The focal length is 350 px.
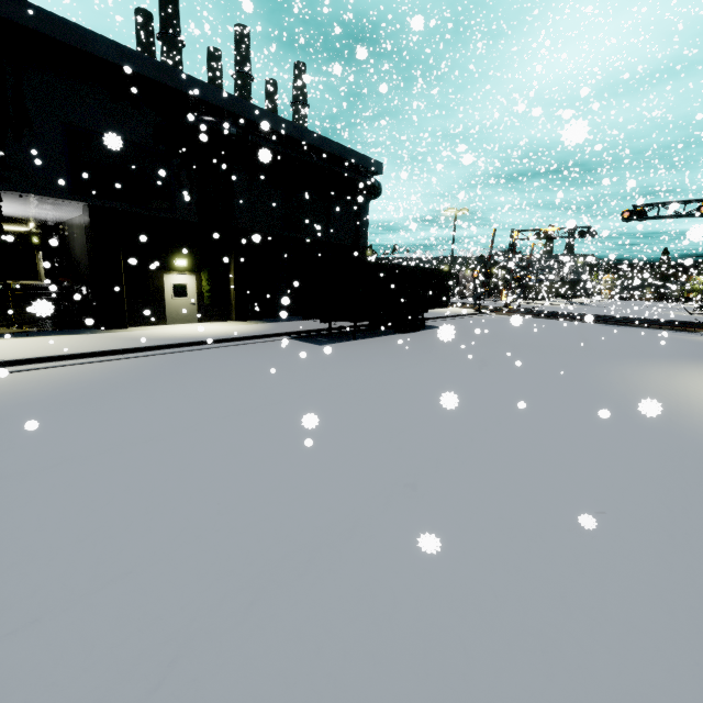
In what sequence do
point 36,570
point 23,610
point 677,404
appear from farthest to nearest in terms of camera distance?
point 677,404
point 36,570
point 23,610

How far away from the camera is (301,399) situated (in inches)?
315

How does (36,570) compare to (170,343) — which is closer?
(36,570)

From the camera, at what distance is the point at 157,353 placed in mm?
11750

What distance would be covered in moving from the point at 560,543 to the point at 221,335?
44.1ft

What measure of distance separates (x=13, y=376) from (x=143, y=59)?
12734 millimetres

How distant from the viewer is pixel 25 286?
61.9 feet

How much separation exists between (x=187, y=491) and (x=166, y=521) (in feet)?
1.88

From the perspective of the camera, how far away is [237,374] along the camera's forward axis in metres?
9.86

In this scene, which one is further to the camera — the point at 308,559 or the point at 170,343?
the point at 170,343

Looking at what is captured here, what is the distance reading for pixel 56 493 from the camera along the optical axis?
4.28 m

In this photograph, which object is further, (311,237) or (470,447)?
(311,237)

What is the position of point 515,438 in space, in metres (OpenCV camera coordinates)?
(2.97, 1.58, 6.37)

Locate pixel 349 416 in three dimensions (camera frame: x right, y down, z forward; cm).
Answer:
(-3, 131, 707)

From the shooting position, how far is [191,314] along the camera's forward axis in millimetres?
17656

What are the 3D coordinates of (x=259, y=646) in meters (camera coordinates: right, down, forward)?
(-0.68, 2.18, 2.60)

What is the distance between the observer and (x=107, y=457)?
5176 millimetres

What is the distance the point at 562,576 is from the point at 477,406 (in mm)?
4765

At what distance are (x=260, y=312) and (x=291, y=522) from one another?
17.8 metres

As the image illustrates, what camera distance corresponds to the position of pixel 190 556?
3.40 metres

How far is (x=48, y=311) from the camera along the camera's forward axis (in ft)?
6.51

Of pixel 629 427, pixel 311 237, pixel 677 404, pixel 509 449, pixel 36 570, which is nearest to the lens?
pixel 36 570

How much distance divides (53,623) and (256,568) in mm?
1527
